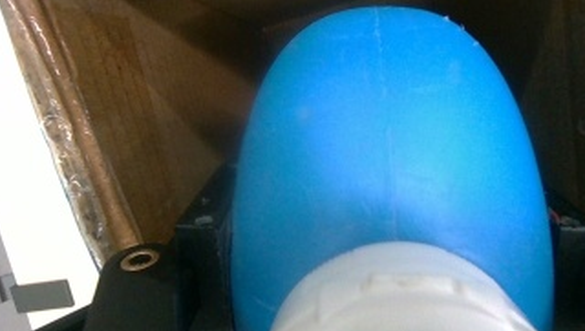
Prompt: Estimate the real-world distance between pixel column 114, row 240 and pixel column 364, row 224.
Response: 4.2 centimeters

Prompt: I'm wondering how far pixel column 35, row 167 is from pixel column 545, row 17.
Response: 30.2 centimeters

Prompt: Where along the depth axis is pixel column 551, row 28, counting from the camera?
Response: 8.3 centimeters

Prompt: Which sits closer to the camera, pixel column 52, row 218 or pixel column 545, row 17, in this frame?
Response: Pixel column 545, row 17

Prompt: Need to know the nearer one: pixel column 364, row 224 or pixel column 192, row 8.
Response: Pixel column 364, row 224

